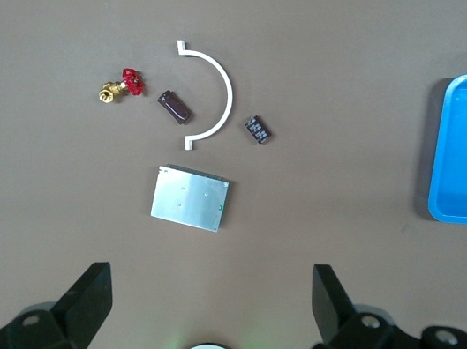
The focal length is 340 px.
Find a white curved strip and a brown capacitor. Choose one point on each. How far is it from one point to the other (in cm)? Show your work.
White curved strip: at (190, 138), depth ~ 62.7 cm
Brown capacitor: at (169, 99), depth ~ 62.0 cm
Offset in the image plane ~ 8.1 cm
Depth offset = 62.7 - 62.0 = 0.7 cm
Straight-line distance = sqrt(offset in the image plane**2 + depth offset**2) = sqrt(8.1**2 + 0.7**2) = 8.1 cm
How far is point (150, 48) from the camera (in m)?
0.63
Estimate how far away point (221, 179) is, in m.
0.65
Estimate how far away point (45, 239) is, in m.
0.70
